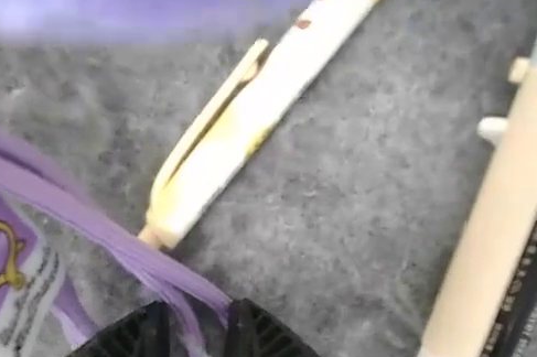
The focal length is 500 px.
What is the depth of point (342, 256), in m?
0.121
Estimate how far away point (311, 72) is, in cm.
11.3
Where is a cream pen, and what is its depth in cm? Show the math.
Location: (266, 84)
Endpoints: (231, 73), (282, 115)
Span in the image = √((282 − 231)² + (115 − 73)²) = 66 px
Physical span ≈ 1.5 cm
Distance = focal length × physical span ÷ span in the image = 500 × 1.5 ÷ 66 = 11.4 cm
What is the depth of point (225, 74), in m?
0.118
